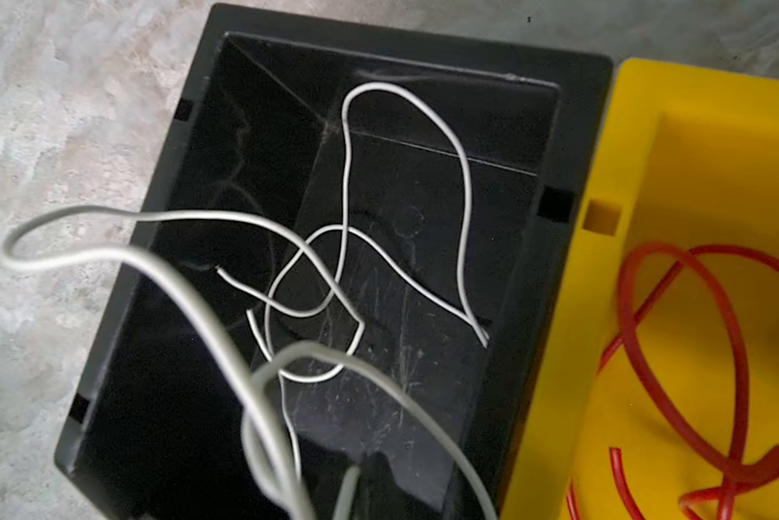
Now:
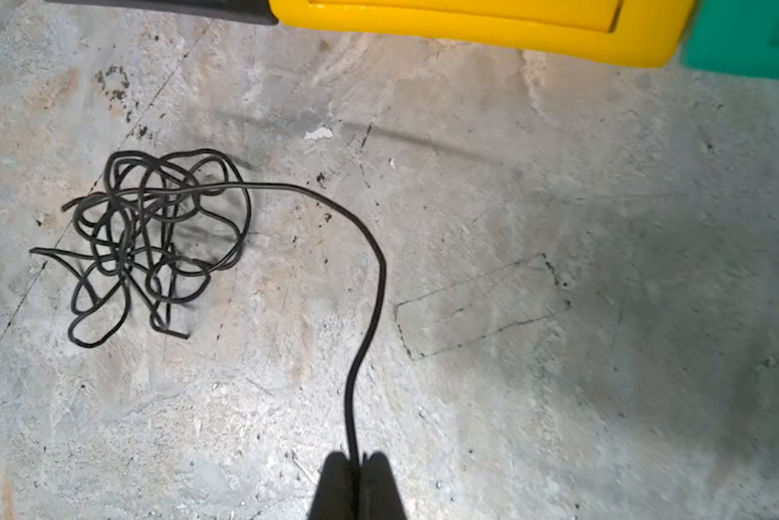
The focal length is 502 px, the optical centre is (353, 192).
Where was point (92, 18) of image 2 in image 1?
hidden
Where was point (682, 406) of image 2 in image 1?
out of view
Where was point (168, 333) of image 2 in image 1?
out of view
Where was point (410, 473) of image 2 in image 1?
out of view
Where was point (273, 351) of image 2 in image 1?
out of view
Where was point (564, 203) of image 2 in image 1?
out of view
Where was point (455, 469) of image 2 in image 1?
out of view
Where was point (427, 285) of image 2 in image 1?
out of view
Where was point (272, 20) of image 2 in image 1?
out of view
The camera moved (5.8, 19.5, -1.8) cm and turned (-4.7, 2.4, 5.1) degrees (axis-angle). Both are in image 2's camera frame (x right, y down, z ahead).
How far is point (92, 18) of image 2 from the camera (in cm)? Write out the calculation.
In image 1: hidden, so can't triangulate
Depth ≈ 24.1 cm
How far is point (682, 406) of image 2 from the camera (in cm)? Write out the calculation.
In image 1: out of view, so can't triangulate
Depth ≈ 14.5 cm
